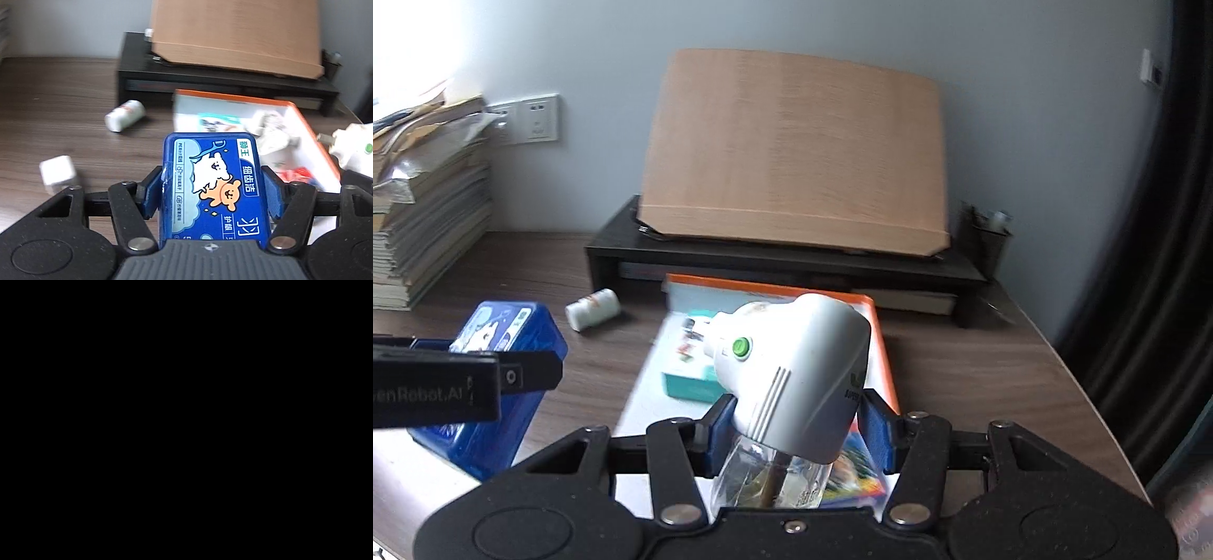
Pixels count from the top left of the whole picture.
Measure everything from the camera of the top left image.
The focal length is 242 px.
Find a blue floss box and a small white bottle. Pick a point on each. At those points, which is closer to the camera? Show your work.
Blue floss box: at (214, 187), depth ≈ 12.3 cm
Small white bottle: at (124, 116), depth ≈ 35.2 cm
Comparison: 12.3 < 35.2
Closer: blue floss box
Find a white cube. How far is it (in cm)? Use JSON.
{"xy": [58, 174], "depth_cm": 23.8}
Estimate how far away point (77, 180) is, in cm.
25.8
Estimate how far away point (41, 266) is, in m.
0.041
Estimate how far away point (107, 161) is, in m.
0.310
